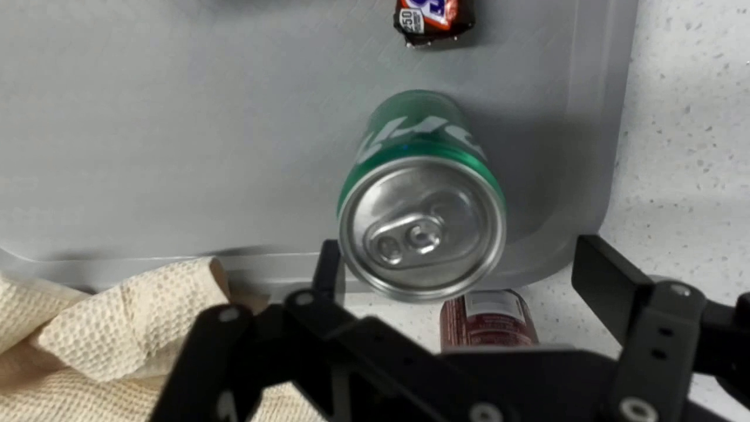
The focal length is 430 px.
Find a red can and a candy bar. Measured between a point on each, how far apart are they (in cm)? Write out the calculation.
Red can: at (489, 319), depth ≈ 23.7 cm
Candy bar: at (433, 20), depth ≈ 18.1 cm
Offset across the image ≈ 14.6 cm
Depth offset = 23.7 − 18.1 = 5.6 cm
Total distance = √(offset across the image² + depth offset²) = √(14.6² + 5.6²) = 15.6 cm
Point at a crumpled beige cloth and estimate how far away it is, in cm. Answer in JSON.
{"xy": [141, 328], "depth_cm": 23.9}
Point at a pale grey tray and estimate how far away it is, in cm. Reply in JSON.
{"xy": [176, 147], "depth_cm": 24.8}
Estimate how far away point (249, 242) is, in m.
0.273
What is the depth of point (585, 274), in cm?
15.0
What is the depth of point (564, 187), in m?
0.233
